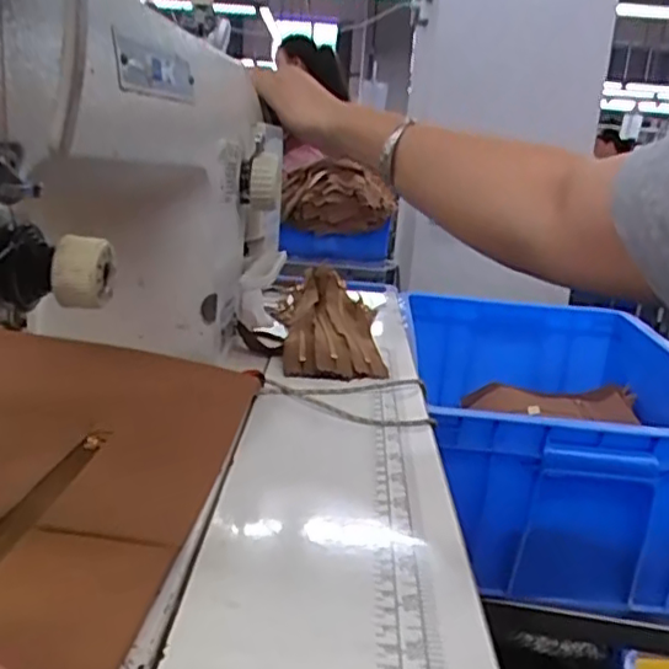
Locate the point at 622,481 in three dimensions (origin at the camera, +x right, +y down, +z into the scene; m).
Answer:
(0.263, 0.134, 0.646)

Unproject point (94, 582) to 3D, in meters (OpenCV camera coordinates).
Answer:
(-0.088, 0.091, 0.260)

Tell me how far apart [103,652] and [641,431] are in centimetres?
53.6

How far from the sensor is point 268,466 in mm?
370

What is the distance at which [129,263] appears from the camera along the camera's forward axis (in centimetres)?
41.9

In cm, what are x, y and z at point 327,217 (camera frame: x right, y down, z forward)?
(-2.3, -39.8, 240.1)

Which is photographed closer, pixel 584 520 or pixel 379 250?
pixel 584 520

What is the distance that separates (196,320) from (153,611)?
224 millimetres

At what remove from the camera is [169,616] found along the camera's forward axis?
0.248m

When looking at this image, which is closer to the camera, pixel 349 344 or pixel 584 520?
pixel 349 344

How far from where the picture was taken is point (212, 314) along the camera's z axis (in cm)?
45.3

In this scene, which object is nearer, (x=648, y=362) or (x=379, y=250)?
(x=648, y=362)

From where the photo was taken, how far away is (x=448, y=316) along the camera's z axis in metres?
1.103

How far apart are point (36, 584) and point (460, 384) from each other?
2.941ft

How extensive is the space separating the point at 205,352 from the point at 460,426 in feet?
0.915

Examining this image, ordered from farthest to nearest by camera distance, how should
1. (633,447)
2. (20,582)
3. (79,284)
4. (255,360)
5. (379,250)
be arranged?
(379,250) → (633,447) → (255,360) → (20,582) → (79,284)

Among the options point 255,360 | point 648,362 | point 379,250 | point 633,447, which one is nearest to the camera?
point 255,360

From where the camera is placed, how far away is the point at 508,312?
1.103 metres

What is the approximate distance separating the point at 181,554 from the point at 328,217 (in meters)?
2.178

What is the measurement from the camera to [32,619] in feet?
0.783

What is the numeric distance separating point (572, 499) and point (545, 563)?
0.073 meters

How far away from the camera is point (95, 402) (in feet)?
1.318

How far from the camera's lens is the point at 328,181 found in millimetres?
2365
